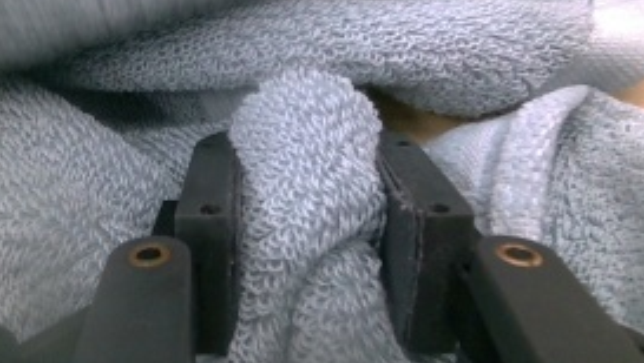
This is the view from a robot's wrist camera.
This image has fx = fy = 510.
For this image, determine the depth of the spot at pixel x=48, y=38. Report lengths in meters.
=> 0.076m
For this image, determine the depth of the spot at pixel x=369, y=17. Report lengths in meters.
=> 0.090m
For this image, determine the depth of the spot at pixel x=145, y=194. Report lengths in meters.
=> 0.092m
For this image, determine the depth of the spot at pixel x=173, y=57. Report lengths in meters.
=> 0.088m
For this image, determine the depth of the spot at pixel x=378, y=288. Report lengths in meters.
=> 0.084m
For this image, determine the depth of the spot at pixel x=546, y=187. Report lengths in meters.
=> 0.089m
